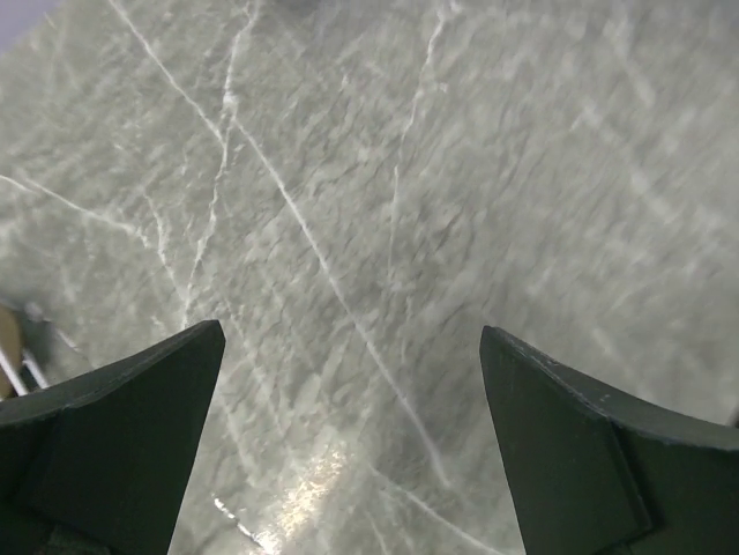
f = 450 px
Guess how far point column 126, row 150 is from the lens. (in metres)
Approximately 0.394 metres.
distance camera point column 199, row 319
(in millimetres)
About 326 millimetres.
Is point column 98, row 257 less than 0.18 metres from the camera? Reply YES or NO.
NO.
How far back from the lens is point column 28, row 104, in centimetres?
Point column 28, row 104 sits about 43.4 centimetres away.
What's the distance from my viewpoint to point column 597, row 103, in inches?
It's 13.4 inches away.
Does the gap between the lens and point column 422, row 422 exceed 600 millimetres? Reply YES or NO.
NO.
